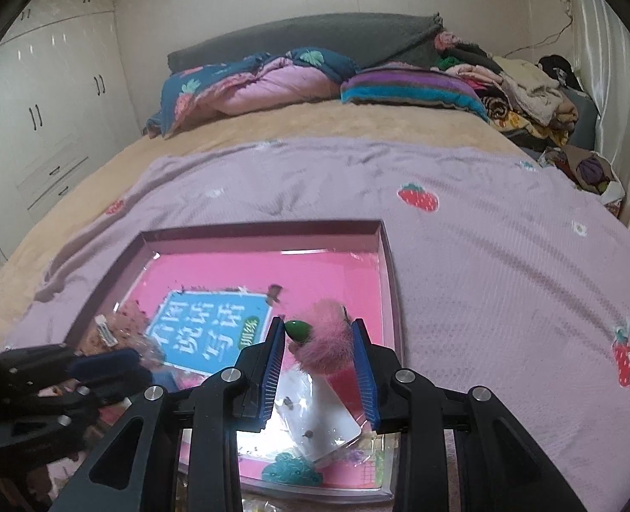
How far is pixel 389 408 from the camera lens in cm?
6.7

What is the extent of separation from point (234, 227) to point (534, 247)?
0.349m

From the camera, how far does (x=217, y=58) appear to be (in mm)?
1492

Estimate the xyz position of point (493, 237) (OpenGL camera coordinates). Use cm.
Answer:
(20.4, 2.3, -24.6)

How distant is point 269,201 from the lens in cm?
35.5

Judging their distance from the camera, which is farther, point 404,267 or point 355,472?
point 404,267

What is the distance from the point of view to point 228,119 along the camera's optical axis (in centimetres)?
104.8

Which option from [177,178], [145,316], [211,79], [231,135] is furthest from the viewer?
[211,79]

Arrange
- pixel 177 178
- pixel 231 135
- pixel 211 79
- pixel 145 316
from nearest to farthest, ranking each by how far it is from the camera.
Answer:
pixel 145 316 → pixel 177 178 → pixel 231 135 → pixel 211 79

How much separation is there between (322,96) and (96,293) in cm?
118.5

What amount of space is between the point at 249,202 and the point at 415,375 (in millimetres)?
333

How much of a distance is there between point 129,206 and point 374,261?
484 millimetres

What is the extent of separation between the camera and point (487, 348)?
161 millimetres

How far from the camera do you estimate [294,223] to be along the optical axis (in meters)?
0.261

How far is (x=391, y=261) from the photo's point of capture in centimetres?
20.4

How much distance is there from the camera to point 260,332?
201mm

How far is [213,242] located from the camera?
0.285 m

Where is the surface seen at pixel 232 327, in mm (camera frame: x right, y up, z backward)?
(-70, -60, -207)

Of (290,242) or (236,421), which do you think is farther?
(290,242)

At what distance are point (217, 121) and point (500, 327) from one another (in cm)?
128.5

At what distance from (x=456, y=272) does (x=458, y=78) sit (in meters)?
1.135

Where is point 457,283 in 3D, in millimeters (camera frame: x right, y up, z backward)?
(131, -25, -212)

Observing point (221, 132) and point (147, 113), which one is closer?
point (221, 132)
